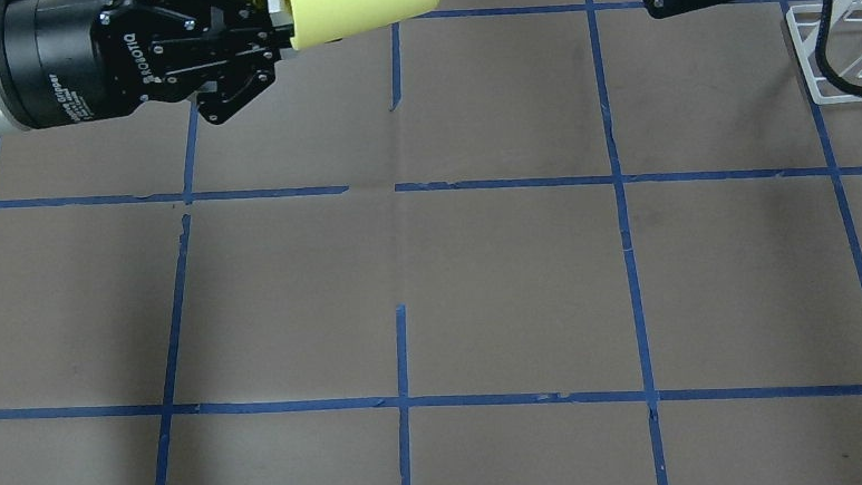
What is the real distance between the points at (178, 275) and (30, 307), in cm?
16.4
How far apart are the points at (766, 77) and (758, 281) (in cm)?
25.5
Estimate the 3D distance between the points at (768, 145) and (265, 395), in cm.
61.9
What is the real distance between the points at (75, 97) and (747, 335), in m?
0.683
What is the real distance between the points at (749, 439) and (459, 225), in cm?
35.4
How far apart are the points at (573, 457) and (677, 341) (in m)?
0.162
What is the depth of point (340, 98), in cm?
93.9
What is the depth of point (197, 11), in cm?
43.5
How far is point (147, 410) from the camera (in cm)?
79.9
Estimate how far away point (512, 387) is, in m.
0.788
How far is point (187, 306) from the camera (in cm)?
83.8
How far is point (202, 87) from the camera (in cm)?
48.0
